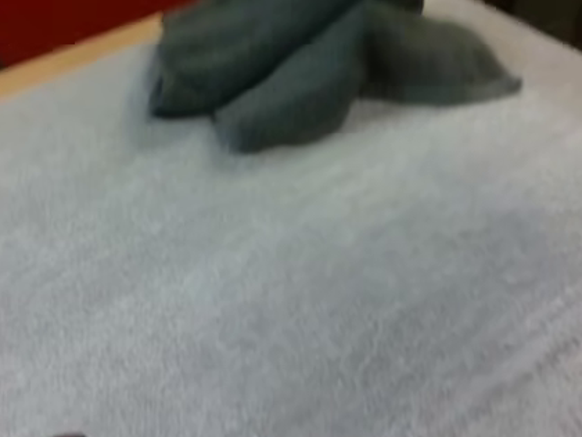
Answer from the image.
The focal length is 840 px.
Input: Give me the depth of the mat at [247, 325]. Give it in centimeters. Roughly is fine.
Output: 46 centimeters
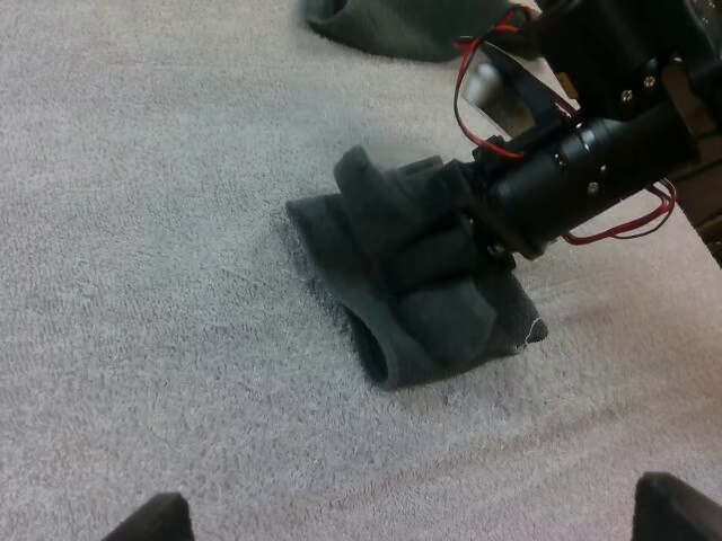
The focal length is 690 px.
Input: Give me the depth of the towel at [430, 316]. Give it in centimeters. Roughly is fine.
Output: 38 centimeters
